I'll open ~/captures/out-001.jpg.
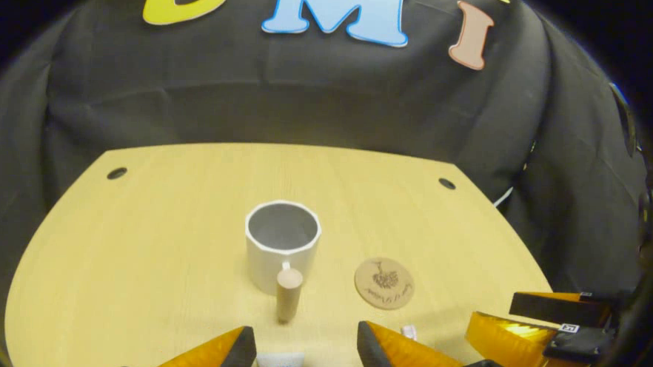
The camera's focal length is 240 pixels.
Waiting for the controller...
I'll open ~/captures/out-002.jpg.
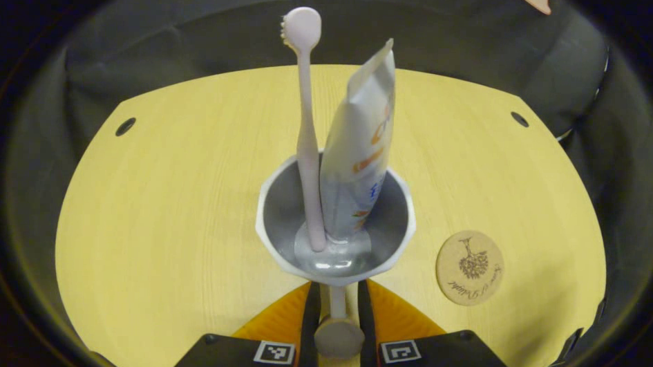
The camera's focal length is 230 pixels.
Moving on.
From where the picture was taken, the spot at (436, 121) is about 28.7 centimeters away.
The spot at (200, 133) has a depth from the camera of 28.9 centimeters.
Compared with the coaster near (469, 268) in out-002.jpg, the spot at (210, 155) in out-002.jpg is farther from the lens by 7.9 centimeters.
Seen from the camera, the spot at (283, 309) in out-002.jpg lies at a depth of 10.1 centimeters.
